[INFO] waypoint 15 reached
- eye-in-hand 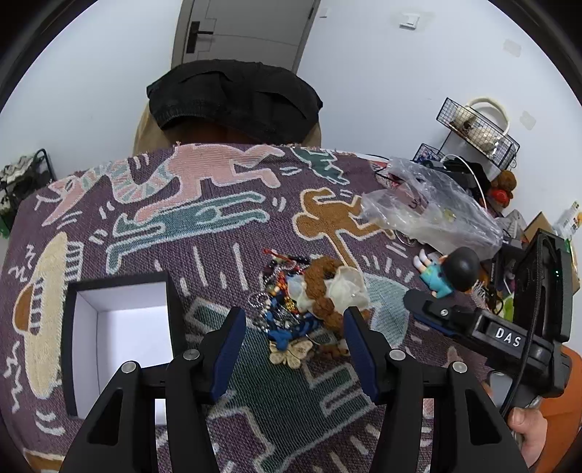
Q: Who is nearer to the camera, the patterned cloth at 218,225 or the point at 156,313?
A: the point at 156,313
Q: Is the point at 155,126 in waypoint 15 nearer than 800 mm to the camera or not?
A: yes
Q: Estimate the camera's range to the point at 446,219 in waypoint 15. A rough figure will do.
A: 297 mm
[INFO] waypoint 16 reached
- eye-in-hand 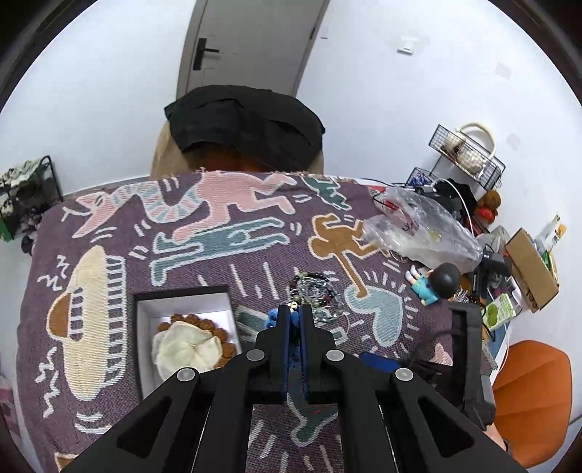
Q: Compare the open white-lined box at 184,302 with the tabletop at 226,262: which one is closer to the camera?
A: the open white-lined box
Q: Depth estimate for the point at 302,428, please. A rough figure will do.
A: 184 mm
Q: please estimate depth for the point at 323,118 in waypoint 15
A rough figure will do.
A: 1173 mm
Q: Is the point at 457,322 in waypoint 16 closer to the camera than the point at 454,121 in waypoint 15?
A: yes
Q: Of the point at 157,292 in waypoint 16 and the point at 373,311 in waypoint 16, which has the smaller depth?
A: the point at 157,292 in waypoint 16
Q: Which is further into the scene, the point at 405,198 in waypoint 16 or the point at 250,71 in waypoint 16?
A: the point at 250,71 in waypoint 16
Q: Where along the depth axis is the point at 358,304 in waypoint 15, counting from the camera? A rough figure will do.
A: 212 mm
